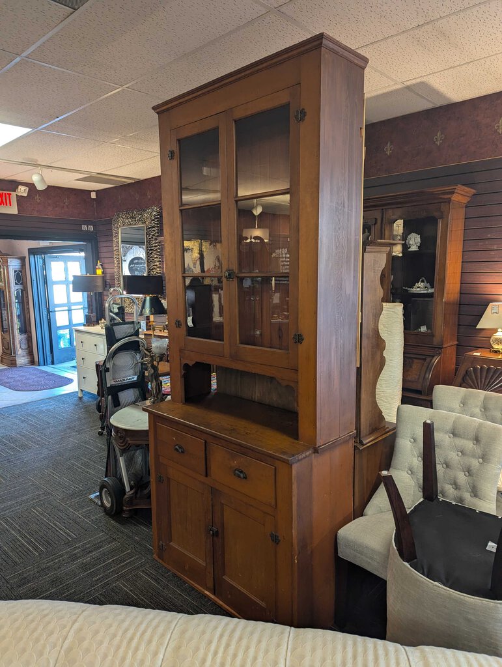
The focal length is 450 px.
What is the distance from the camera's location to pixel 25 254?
8180 mm

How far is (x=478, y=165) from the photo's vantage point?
3443 mm

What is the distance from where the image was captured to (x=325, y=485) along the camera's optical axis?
188cm

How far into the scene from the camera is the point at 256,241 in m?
1.91

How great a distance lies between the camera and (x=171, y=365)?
2.42m

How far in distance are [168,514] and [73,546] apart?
839 mm

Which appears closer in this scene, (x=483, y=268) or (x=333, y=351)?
(x=333, y=351)

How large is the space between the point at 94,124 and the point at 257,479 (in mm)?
3393

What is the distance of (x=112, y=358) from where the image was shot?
10.7ft

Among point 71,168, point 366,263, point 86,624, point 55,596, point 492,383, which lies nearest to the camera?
point 86,624

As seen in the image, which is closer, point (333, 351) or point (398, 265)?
point (333, 351)

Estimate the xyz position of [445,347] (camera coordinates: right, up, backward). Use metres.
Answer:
(1.52, -0.11, -3.54)

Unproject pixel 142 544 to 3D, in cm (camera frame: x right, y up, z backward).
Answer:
(-65, -128, -273)

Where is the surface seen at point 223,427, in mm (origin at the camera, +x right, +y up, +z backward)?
(-122, -420, -2021)

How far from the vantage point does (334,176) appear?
169cm

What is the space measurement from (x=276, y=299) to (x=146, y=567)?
1.72 m

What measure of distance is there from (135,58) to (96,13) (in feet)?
1.62

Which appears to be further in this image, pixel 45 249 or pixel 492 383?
pixel 45 249

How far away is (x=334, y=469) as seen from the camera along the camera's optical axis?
192 centimetres

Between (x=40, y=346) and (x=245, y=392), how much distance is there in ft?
22.7

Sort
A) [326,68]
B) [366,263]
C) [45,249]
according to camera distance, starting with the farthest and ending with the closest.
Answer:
1. [45,249]
2. [366,263]
3. [326,68]

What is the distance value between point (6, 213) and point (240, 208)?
531 centimetres

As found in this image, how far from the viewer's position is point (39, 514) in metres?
3.10
